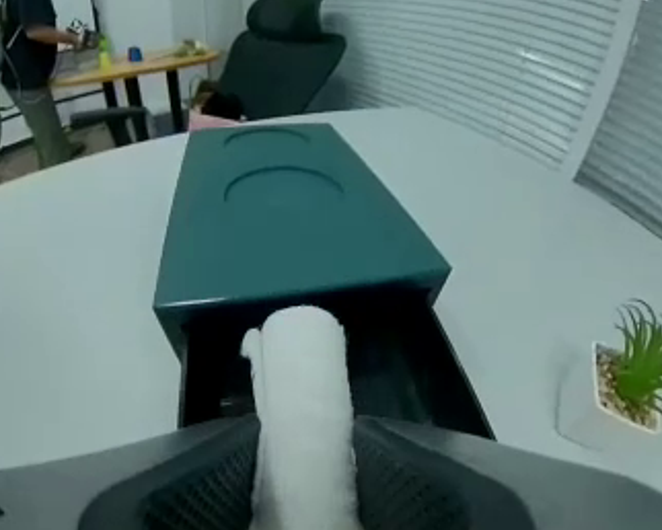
Depth estimate for the small white roll near <303, 409>, please. (Unit: centimeters)
=> By my estimate, the small white roll near <303, 409> is 10.3 centimetres from the camera.
With the green box near <297, 208> as zero, what's the depth of the surface at <173, 15> (centimeters)?
=> The depth gap between the green box near <297, 208> and the farther surface at <173, 15> is 198.4 centimetres.
From the camera's point of view, is the surface at <459, 422> or the surface at <255, 448> farther away?
=> Of the surface at <255, 448> and the surface at <459, 422>, the one with the larger depth is the surface at <459, 422>.
Are the camera and the surface at <237, 210> separated by more than 40 centimetres? (yes/no)
=> no
Work out how far the surface at <255, 448> is from the surface at <237, 210>. (Unit: centimeters)
=> A straight line from the surface at <255, 448> to the surface at <237, 210> would be 13.7 centimetres long.
What's the depth of the surface at <299, 261> in this frame (centimeters)?
=> The estimated depth of the surface at <299, 261> from the camera is 15.7 centimetres.
